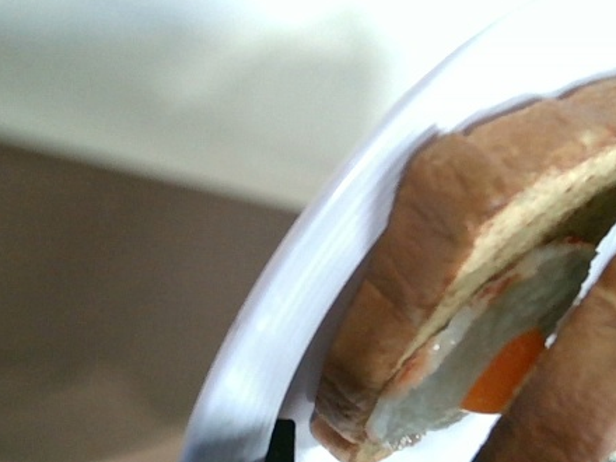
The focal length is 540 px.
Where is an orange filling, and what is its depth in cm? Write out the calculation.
Position in the image: (507, 370)
Endpoints: (477, 411), (537, 328)
Apparent size = √((537 − 477)² + (411 − 328)²) = 102 px
Physical size ≈ 3.0 cm
Distance from the camera = focal length × physical size ÷ apparent size = 540 × 3.0 ÷ 102 = 15.9 cm
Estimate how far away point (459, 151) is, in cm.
9.7
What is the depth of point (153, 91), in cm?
16.4
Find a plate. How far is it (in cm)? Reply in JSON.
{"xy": [557, 42], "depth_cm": 11.0}
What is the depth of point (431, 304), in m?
0.11
